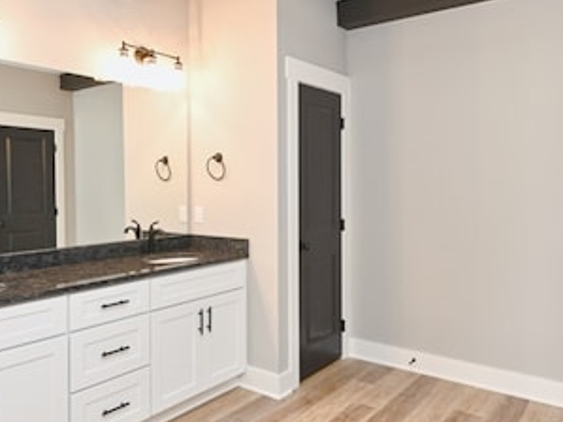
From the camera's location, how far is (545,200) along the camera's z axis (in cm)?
304

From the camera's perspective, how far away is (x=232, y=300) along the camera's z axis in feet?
10.5

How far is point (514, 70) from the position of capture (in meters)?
3.10

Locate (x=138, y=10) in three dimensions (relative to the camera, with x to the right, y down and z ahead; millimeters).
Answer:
(-891, -1255, 3110)

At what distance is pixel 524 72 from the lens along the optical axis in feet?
10.1

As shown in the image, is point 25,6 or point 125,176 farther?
point 125,176

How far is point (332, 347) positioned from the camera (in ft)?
12.4

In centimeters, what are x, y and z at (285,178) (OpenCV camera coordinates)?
(3, -21, 318)

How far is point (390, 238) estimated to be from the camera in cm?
369

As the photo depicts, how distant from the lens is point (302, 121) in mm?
3365

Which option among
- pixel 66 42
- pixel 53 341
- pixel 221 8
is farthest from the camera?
pixel 221 8

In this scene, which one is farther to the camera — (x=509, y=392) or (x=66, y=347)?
(x=509, y=392)

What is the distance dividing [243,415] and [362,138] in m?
2.08

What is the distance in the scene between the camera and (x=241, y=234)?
332 centimetres

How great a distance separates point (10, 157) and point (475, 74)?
9.15 ft

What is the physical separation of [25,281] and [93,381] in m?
0.56

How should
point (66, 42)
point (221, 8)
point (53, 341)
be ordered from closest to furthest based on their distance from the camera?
1. point (53, 341)
2. point (66, 42)
3. point (221, 8)

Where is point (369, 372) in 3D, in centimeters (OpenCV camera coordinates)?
(63, 113, 361)

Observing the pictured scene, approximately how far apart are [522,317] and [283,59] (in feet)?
7.22

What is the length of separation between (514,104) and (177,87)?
2191mm

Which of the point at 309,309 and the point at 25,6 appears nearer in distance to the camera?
the point at 25,6

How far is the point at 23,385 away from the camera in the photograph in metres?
2.13

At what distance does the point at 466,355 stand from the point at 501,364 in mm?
227
